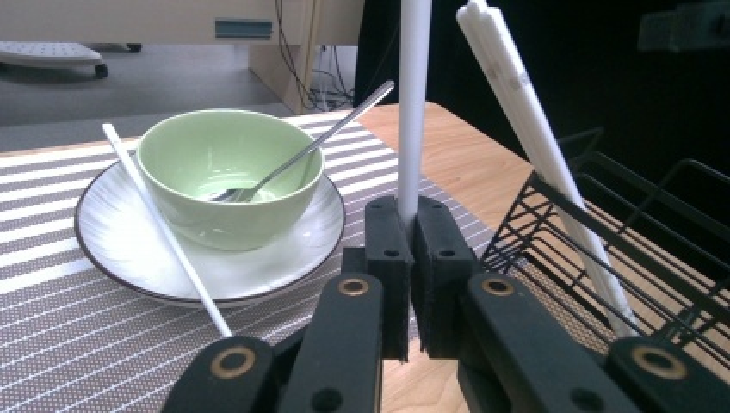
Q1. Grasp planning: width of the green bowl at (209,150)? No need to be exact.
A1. 11cm

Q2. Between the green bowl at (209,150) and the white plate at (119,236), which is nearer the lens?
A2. the white plate

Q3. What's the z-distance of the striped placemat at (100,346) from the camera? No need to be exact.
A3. 21cm

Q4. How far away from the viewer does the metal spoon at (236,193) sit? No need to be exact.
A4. 27cm

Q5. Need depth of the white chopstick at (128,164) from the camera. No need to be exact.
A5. 27cm

